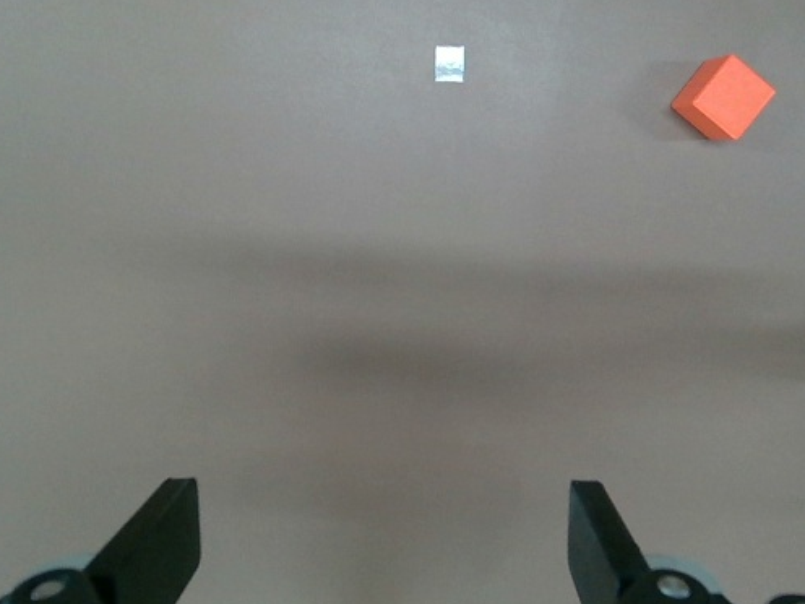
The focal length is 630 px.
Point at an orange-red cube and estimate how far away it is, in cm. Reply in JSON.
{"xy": [724, 96], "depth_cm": 50.1}
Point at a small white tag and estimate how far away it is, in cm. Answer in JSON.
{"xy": [447, 56], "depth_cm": 54.0}
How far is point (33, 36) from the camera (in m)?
0.535
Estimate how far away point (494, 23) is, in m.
0.534
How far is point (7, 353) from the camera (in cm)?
58.8
